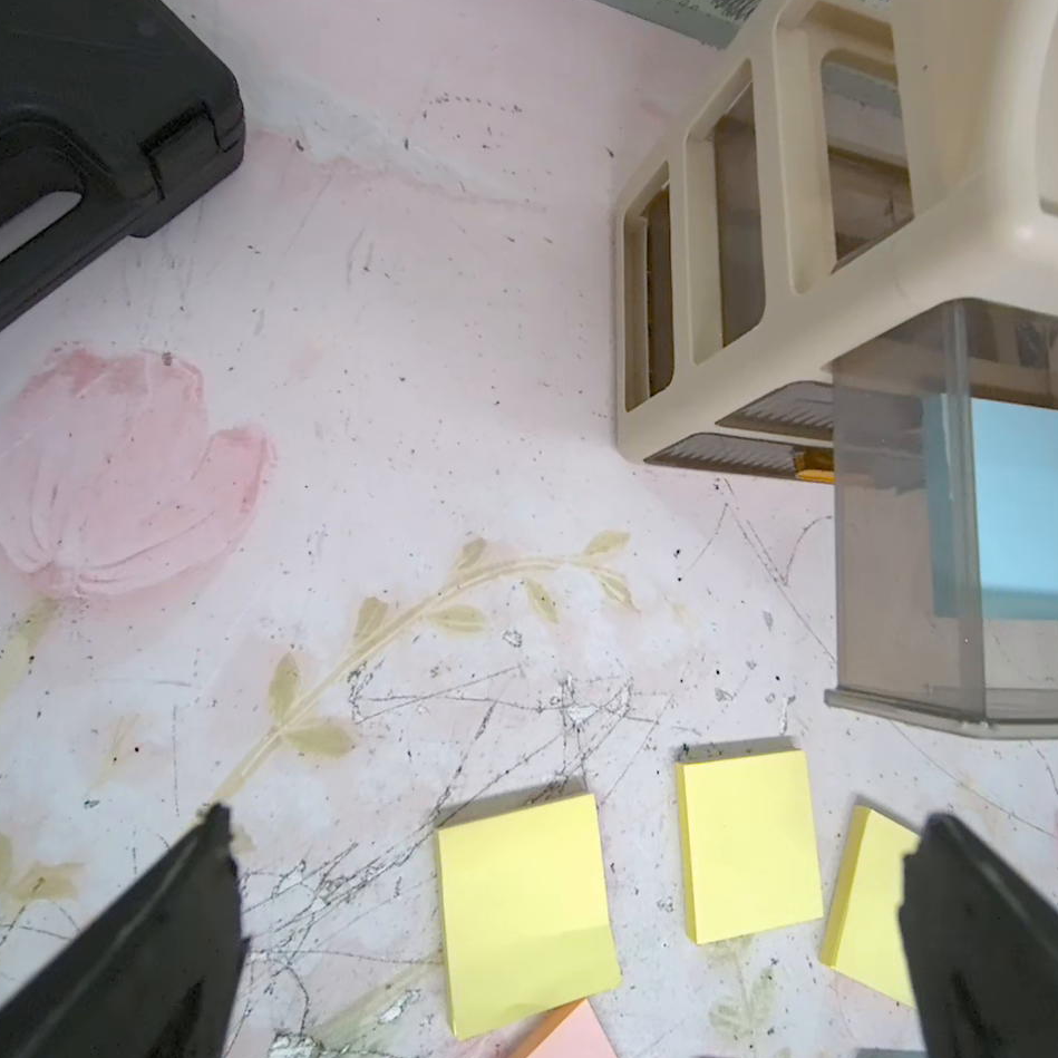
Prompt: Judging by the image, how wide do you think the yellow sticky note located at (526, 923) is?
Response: 3.0 inches

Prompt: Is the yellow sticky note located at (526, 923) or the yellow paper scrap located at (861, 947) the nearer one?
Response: the yellow sticky note

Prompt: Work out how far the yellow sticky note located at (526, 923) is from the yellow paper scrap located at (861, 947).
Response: 7.4 inches

